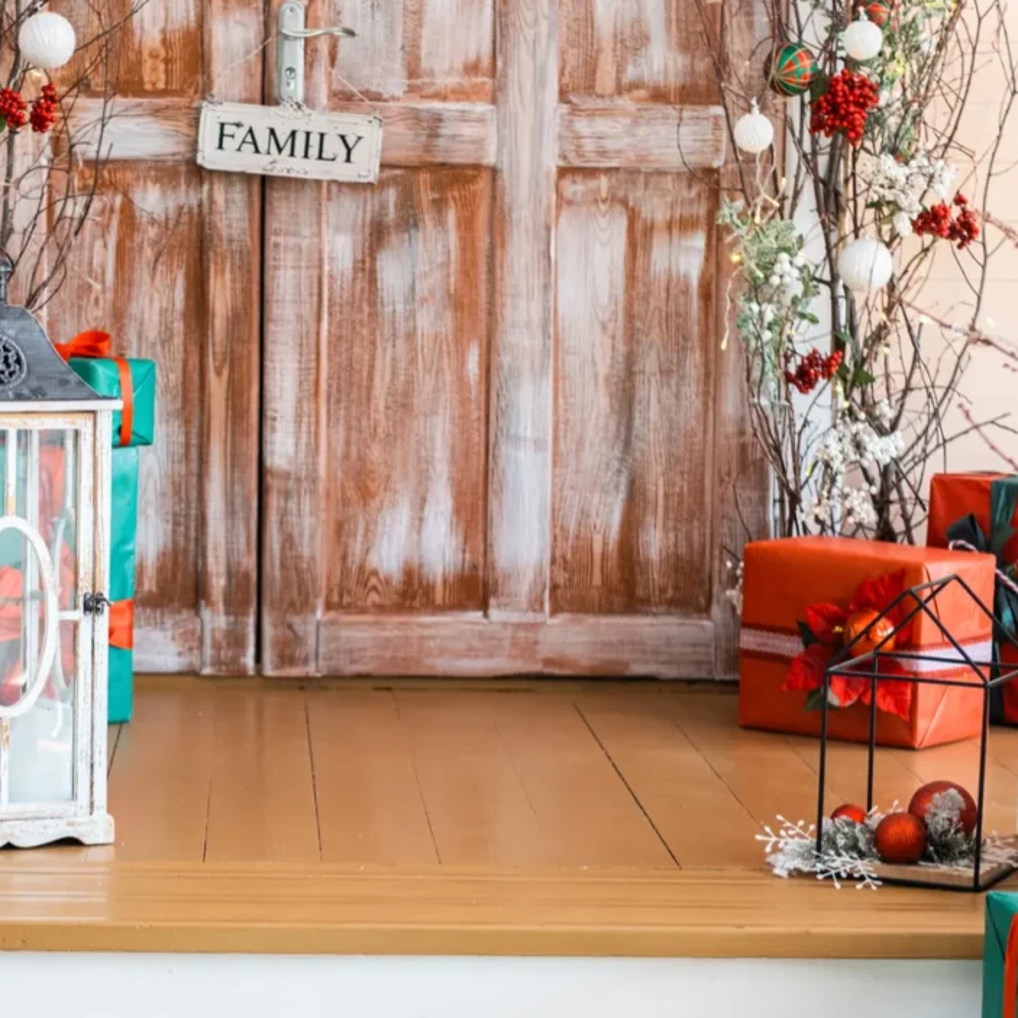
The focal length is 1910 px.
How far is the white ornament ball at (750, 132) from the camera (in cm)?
348.2
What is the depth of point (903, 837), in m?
2.451
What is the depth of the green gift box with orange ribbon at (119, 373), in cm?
335.5
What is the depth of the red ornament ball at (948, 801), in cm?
250.8
